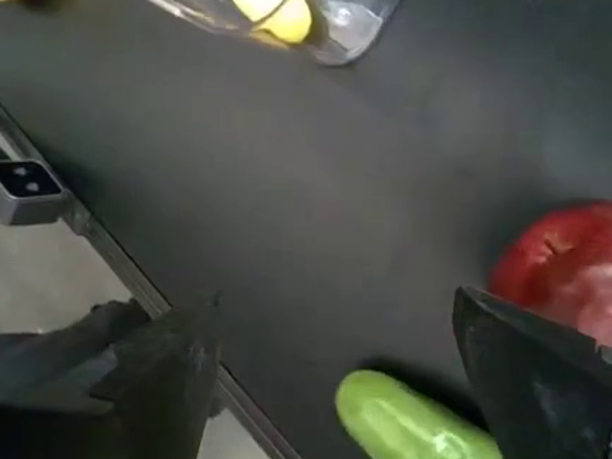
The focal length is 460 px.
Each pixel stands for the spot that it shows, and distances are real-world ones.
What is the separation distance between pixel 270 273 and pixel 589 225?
182 millimetres

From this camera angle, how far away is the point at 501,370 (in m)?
0.085

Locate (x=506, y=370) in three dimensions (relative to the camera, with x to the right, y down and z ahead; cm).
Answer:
(3.7, 2.6, 8.4)

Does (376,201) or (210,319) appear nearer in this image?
(210,319)

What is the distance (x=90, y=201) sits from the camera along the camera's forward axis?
362 millimetres

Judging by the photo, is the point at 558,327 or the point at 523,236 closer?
the point at 558,327

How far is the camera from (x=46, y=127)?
1.232ft

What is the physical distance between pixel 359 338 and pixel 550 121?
0.158 metres

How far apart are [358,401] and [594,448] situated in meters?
0.204

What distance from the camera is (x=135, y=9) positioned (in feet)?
1.069

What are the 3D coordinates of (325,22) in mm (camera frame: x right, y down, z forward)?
(11, -120, 267)

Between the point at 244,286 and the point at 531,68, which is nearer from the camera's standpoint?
the point at 531,68

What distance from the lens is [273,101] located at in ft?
0.946

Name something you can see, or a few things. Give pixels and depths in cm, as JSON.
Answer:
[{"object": "red apple", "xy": [608, 284], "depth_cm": 17.2}, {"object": "green cucumber", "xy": [416, 427], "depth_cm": 23.8}]

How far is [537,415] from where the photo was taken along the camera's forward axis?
0.247ft

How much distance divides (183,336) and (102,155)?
313mm

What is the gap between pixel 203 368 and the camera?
3.55 inches

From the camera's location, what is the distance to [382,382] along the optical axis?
25.6 cm
